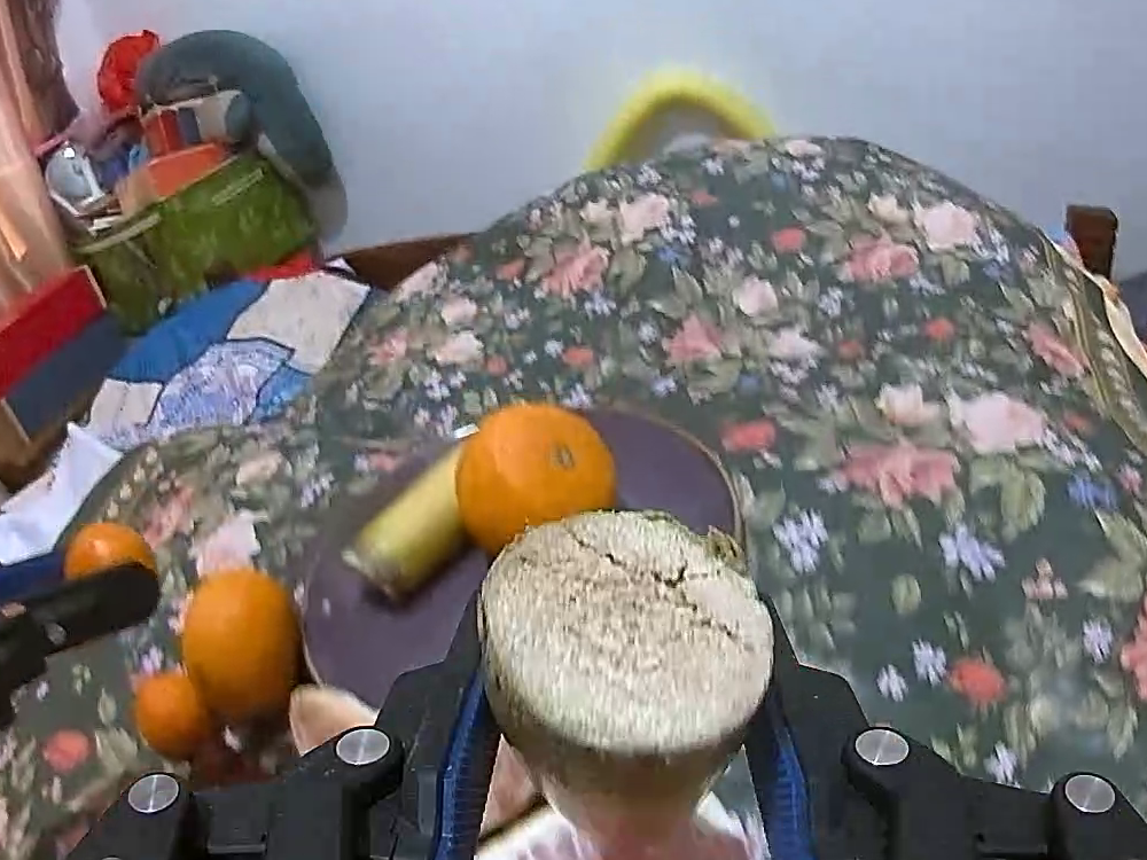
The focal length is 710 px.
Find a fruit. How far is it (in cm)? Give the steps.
Pixel: (535, 464)
Opposite edges: (457, 497), (601, 439)
Apparent size = √((601 - 457)² + (497 - 439)²) = 155 px
True size ≈ 6.3 cm
Distance from the camera = focal length · true size / apparent size = 710 · 6.3 / 155 = 28.9 cm
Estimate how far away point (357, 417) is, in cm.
52.2
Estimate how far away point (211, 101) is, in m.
1.356
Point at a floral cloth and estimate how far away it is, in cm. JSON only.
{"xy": [981, 516], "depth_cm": 27.9}
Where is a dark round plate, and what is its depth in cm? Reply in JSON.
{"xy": [363, 641], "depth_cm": 28.6}
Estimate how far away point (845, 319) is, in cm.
48.2
